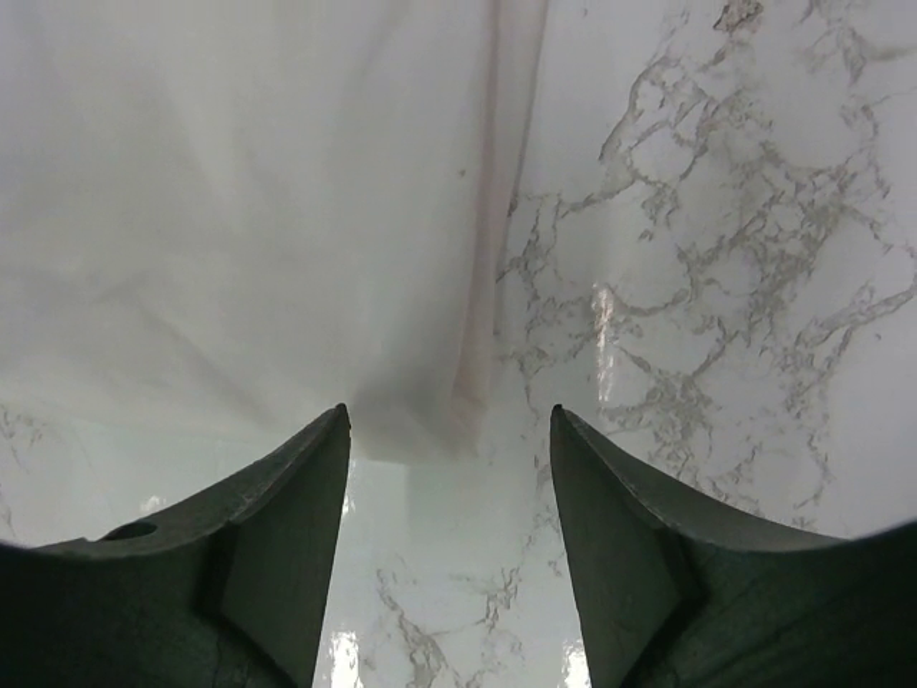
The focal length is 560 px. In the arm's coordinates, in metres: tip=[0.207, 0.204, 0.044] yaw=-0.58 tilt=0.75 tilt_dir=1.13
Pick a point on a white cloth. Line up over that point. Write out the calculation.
White cloth: pixel (255, 194)
Spot straight below the gripper: (462, 398)
Gap right in the picture ≈ -0.065 m
Gap up in the picture ≈ 0.065 m
Picture right, in the arm's axes = (cos(yaw), sin(yaw)) = (cos(-0.58), sin(-0.58)) = (0.836, -0.548)
Picture up, in the arm's axes = (-sin(yaw), cos(yaw)) = (0.548, 0.836)
Move = gap right · picture right + gap up · picture up = -0.065 · (0.836, -0.548) + 0.065 · (0.548, 0.836) = (-0.019, 0.090) m
Goal = tip + move = (0.207, 0.204) + (-0.019, 0.090) = (0.188, 0.294) m
Length of the move = √((-0.019)² + 0.090²) = 0.092 m
Lined up before the move (within 0.02 m)? 0.092 ≥ 0.02, so no
